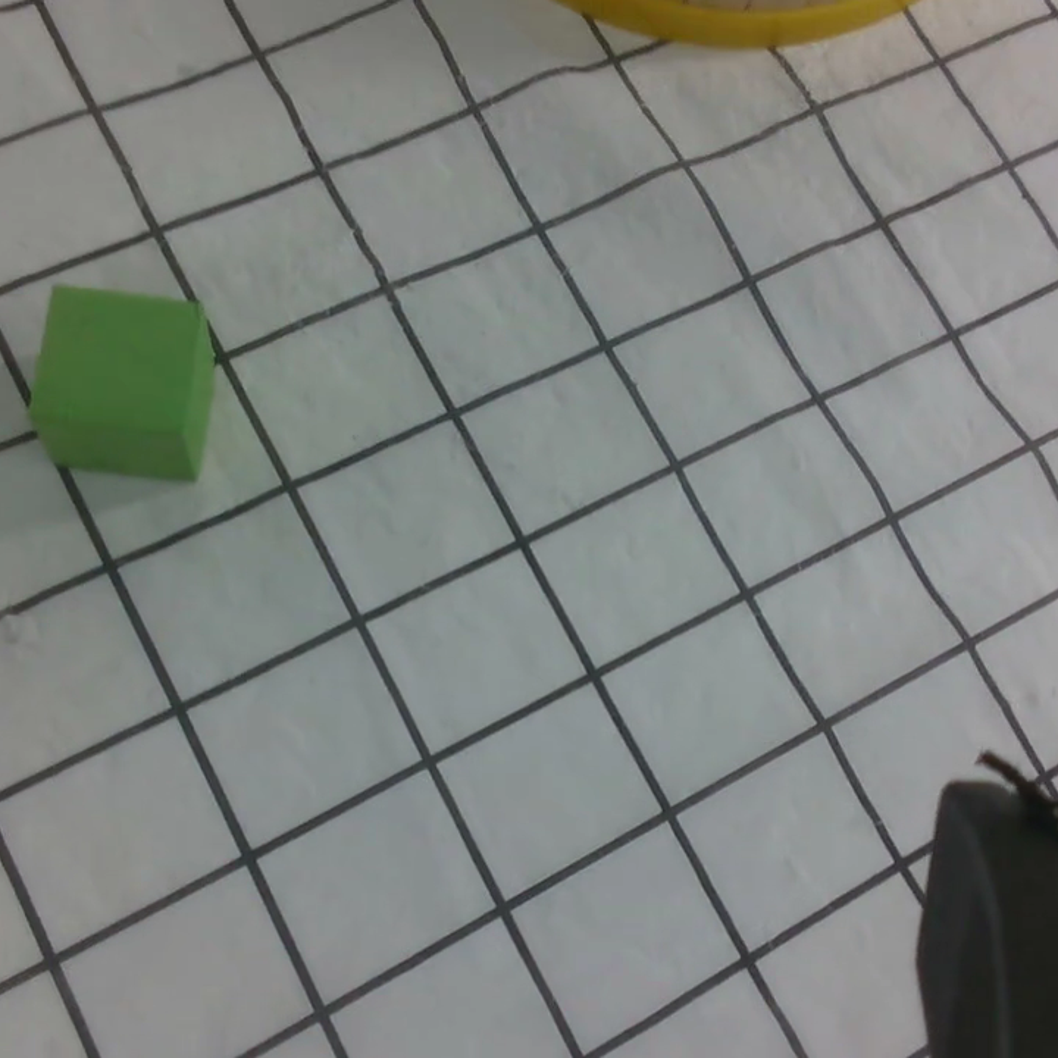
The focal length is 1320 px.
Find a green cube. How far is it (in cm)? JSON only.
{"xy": [121, 382], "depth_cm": 31.8}
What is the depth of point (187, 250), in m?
0.372
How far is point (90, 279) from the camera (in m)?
0.365
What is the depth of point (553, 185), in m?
0.399
